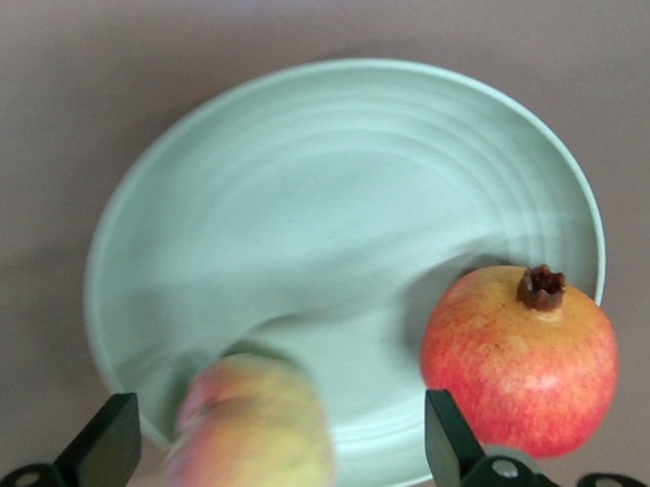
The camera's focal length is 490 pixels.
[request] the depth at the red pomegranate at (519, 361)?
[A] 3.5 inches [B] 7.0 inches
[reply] B
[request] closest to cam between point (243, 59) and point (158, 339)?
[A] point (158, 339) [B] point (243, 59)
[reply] B
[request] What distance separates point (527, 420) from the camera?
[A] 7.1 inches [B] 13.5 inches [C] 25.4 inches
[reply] A
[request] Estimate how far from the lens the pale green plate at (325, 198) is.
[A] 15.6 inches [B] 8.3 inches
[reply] B
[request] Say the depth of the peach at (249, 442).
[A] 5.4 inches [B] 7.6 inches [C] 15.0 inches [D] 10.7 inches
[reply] B
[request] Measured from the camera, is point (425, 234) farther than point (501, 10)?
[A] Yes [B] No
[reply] A
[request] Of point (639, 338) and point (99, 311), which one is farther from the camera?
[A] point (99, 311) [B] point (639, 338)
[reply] B
